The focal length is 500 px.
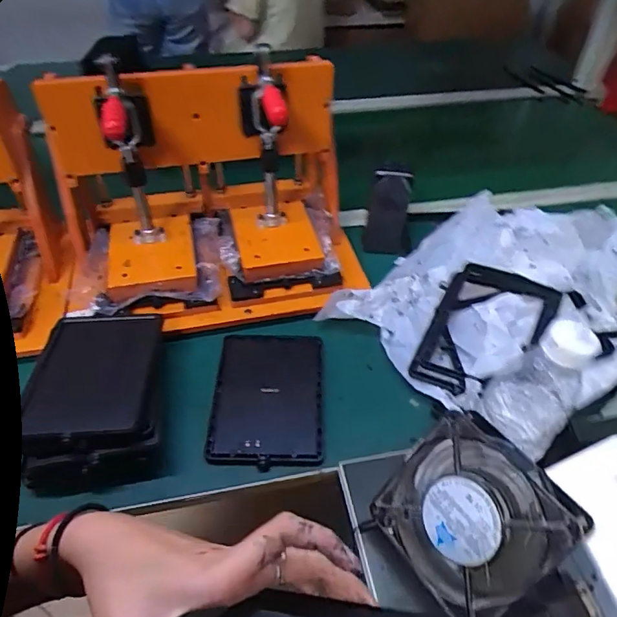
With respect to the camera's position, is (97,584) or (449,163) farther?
(449,163)

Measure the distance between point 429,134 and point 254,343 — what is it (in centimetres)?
100.1

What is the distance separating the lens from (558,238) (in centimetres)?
57.9

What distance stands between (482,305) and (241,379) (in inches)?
11.98

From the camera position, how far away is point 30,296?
58.9cm

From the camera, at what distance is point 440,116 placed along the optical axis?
1.282 meters

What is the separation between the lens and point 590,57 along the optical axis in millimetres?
1137

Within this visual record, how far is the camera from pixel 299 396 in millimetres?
540

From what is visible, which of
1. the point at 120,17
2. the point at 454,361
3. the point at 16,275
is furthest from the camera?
the point at 120,17

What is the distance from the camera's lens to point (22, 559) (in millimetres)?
302

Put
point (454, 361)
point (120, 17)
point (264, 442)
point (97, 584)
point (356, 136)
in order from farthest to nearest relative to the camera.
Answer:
1. point (120, 17)
2. point (356, 136)
3. point (454, 361)
4. point (264, 442)
5. point (97, 584)

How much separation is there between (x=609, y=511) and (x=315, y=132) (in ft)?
1.644

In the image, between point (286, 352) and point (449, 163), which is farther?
point (449, 163)

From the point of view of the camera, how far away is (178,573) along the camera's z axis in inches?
10.02

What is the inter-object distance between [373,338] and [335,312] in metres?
0.056

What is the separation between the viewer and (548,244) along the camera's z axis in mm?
586

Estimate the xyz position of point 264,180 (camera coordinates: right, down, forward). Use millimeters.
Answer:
(-65, -191, 740)

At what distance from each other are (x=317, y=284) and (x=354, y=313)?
6.5 centimetres

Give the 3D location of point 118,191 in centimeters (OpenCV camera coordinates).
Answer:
(-26.9, -16.6, 70.2)

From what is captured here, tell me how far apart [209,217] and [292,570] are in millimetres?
531

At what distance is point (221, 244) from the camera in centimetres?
66.1

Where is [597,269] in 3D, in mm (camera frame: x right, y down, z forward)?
(316, -43, 542)

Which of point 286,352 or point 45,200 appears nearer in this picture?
point 286,352
